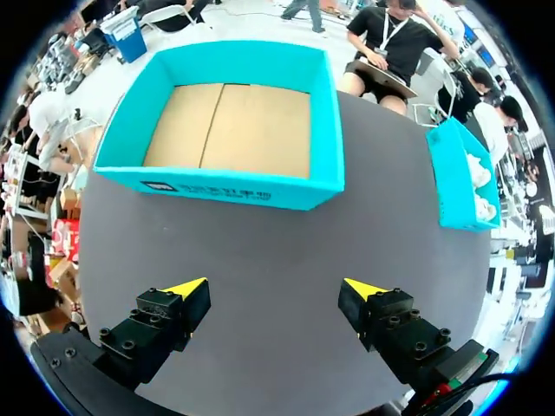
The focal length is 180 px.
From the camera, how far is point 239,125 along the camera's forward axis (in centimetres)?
34.5

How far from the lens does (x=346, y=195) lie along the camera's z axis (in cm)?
35.0

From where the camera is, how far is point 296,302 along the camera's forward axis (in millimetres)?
312

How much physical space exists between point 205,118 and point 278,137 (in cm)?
16.7

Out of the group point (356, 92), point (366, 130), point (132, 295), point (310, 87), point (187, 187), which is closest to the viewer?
point (187, 187)

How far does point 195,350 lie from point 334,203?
0.42m

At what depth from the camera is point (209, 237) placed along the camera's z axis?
314 mm

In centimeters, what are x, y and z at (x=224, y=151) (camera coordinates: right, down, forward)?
(-10.0, -11.9, 33.4)

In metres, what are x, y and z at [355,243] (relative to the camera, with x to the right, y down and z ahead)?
(0.158, 0.063, 0.338)

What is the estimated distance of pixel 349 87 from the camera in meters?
0.69

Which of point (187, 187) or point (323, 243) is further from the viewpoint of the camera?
point (323, 243)

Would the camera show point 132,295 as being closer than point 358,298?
No

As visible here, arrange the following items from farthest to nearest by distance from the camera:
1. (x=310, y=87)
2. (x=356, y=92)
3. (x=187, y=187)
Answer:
1. (x=356, y=92)
2. (x=310, y=87)
3. (x=187, y=187)

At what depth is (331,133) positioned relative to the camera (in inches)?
8.97

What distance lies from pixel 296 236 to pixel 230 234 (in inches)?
4.66

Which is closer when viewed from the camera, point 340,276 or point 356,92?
point 340,276

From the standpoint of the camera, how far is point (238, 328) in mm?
294

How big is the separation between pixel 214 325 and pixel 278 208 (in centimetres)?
26.0

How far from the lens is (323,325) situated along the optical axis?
309 millimetres

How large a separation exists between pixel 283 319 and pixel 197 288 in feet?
0.89

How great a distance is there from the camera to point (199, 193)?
0.28 m

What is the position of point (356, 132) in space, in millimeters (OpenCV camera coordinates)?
(193, -191, 378)

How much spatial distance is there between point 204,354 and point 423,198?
651 mm
